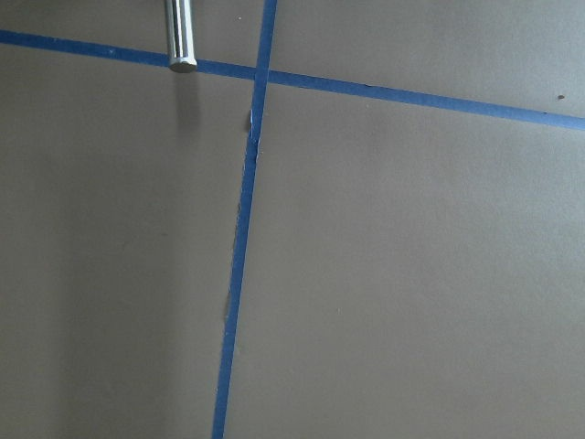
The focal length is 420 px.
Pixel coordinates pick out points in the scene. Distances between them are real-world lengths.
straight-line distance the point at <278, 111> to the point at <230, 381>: 230 mm
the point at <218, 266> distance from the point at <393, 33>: 241 mm
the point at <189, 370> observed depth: 353 mm
